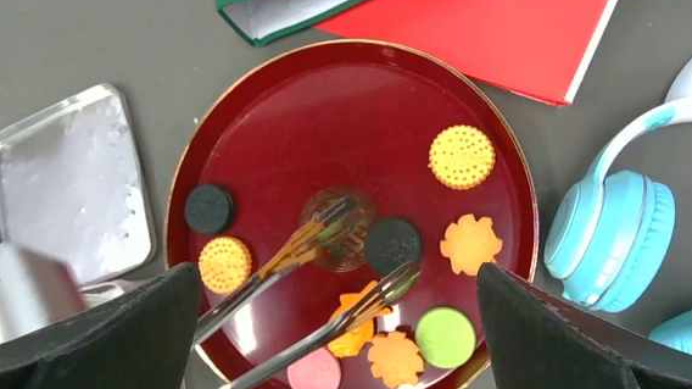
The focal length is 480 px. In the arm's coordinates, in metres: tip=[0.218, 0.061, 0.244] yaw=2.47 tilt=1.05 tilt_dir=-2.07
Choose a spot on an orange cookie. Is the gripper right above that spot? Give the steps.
Orange cookie: pixel (469, 245)
Where the gripper would land: (424, 277)
Offset right in the picture ~ 0.034 m
Offset up in the picture ~ 0.023 m
Picture right, in the arm's axes = (cos(yaw), sin(yaw)) = (cos(2.47), sin(2.47)) = (-0.783, 0.622)
Picture up, in the arm's axes = (-sin(yaw), cos(yaw)) = (-0.622, -0.783)
Move = offset right * picture right + offset up * picture up = 0.034 * (-0.783, 0.622) + 0.023 * (-0.622, -0.783) = (-0.041, 0.003) m
Goal = tip + move = (0.218, 0.061) + (-0.041, 0.003) = (0.177, 0.064) m
Distance to move = sqrt((-0.041)**2 + 0.003**2) = 0.041 m
Lined up (within 0.02 m)? 0.041 >= 0.02, so no
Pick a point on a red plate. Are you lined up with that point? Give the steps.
Red plate: pixel (345, 112)
Where the gripper would land: (424, 277)
Offset right in the picture ~ -0.063 m
Offset up in the picture ~ 0.136 m
Picture right, in the arm's axes = (cos(yaw), sin(yaw)) = (cos(2.47), sin(2.47)) = (-0.783, 0.622)
Picture up, in the arm's axes = (-sin(yaw), cos(yaw)) = (-0.622, -0.783)
Move = offset right * picture right + offset up * picture up = -0.063 * (-0.783, 0.622) + 0.136 * (-0.622, -0.783) = (-0.035, -0.146) m
Goal = tip + move = (0.218, 0.061) + (-0.035, -0.146) = (0.183, -0.085) m
Distance to move = sqrt((-0.035)**2 + (-0.146)**2) = 0.150 m
Lined up (within 0.02 m)? 0.150 >= 0.02, so no
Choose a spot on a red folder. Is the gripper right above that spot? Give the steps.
Red folder: pixel (515, 14)
Where the gripper would land: (424, 277)
Offset right in the picture ~ 0.072 m
Offset up in the picture ~ 0.192 m
Picture right, in the arm's axes = (cos(yaw), sin(yaw)) = (cos(2.47), sin(2.47)) = (-0.783, 0.622)
Picture up, in the arm's axes = (-sin(yaw), cos(yaw)) = (-0.622, -0.783)
Move = offset right * picture right + offset up * picture up = 0.072 * (-0.783, 0.622) + 0.192 * (-0.622, -0.783) = (-0.176, -0.106) m
Goal = tip + move = (0.218, 0.061) + (-0.176, -0.106) = (0.042, -0.045) m
Distance to move = sqrt((-0.176)**2 + (-0.106)**2) = 0.205 m
Lined up (within 0.02 m)? 0.205 >= 0.02, so no
